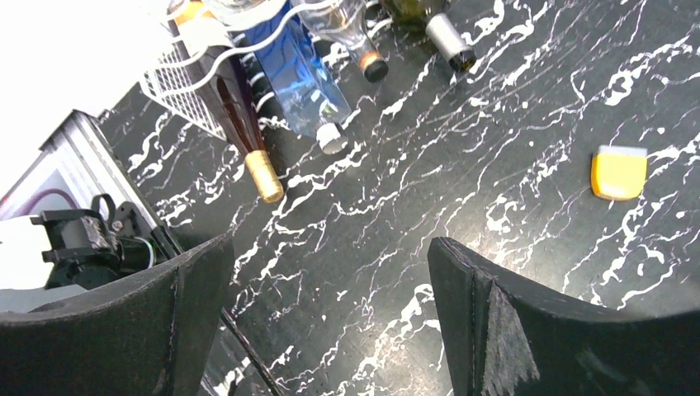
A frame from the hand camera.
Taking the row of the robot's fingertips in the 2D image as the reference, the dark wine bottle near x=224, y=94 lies above it.
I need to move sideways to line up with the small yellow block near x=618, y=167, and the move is 283 mm to the right.
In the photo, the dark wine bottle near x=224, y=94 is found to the left of the gripper.
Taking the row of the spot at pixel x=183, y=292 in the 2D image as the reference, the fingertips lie above it.
